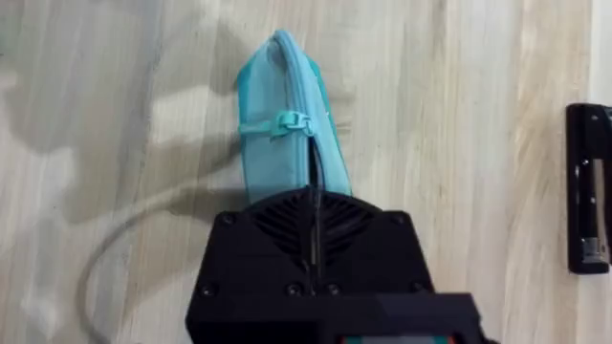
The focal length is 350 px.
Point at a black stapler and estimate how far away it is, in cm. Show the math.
Position in the image: (588, 186)
Edges: (589, 103), (589, 273)
Apparent size = 273 - 103 = 170 px
True size ≈ 18.1 cm
Depth = focal length * true size / apparent size = 350 * 18.1 / 170 = 37.3 cm
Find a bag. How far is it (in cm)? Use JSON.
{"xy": [279, 153], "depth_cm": 25.1}
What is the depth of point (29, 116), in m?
0.29
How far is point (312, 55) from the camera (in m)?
0.34
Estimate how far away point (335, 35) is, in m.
0.34
